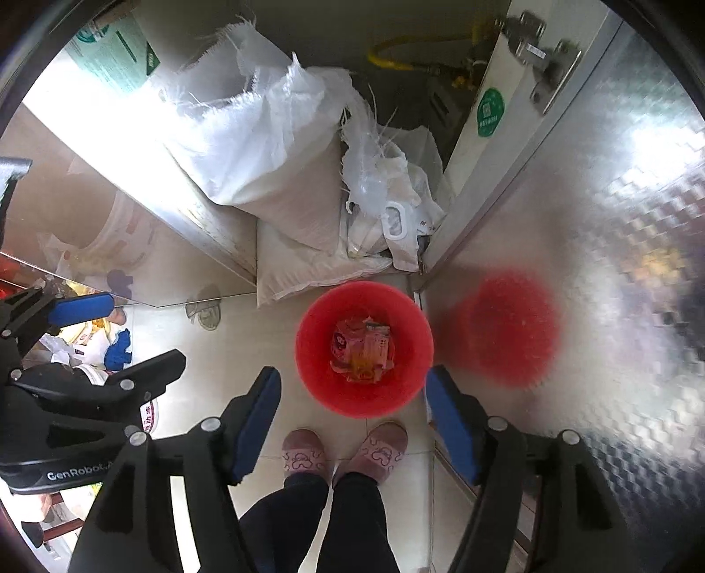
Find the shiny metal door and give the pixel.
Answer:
[595, 221]

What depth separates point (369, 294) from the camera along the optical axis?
45.1 centimetres

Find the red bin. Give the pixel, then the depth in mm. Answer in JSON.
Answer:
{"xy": [364, 348], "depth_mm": 581}

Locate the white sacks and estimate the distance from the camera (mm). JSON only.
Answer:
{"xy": [265, 146], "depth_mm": 219}

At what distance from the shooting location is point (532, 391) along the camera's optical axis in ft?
0.612

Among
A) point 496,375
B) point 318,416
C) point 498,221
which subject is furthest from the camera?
point 318,416

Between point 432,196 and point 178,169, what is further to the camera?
point 432,196

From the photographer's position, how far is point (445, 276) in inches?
15.35

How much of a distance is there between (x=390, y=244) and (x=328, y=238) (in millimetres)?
113

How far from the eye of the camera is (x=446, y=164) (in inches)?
12.49

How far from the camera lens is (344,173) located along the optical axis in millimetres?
311

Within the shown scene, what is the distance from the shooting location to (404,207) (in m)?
0.391

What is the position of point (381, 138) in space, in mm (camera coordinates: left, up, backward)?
(-33, 201, -291)

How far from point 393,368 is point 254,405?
0.512 meters

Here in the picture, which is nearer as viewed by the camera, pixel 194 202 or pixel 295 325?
pixel 194 202

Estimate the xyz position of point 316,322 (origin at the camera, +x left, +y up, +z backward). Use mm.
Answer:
(66, -40, -458)

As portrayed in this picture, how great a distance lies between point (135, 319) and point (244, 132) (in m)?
0.768

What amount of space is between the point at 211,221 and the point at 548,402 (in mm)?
440

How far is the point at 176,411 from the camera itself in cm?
59.3

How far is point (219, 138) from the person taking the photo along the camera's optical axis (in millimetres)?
187
